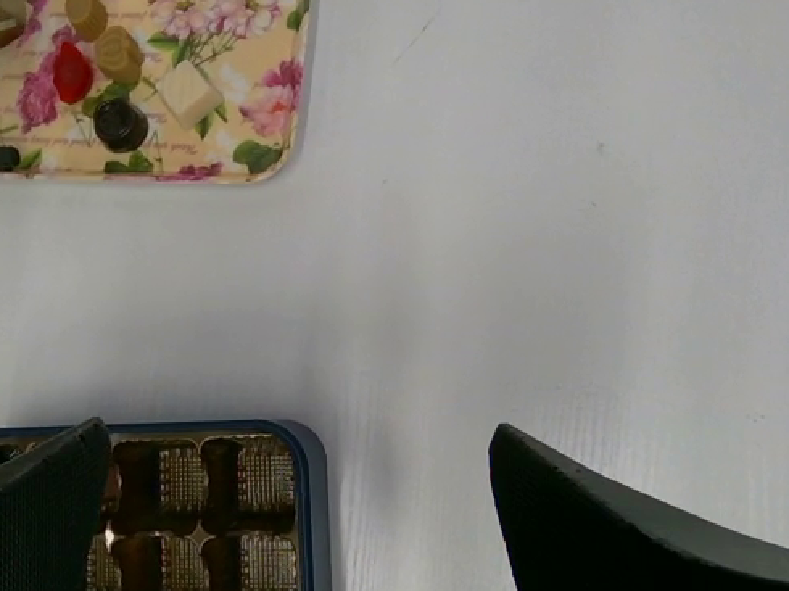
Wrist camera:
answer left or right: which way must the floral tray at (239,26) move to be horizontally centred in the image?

right

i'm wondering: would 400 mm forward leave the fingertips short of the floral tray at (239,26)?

no

